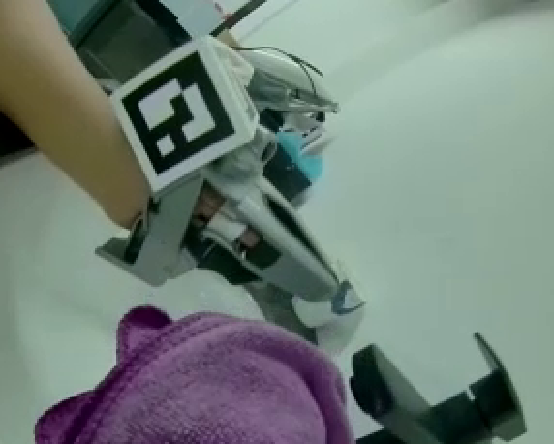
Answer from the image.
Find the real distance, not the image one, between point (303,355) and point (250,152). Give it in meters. about 0.144 meters
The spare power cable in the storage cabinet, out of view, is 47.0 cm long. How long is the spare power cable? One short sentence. The spare power cable is 47.0 cm long.
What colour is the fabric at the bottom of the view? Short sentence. The fabric at the bottom is purple.
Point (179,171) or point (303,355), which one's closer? point (303,355)
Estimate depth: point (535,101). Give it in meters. about 0.546 meters
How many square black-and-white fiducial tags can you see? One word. One
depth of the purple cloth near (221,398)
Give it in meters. about 0.074 meters
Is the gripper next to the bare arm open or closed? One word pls Open
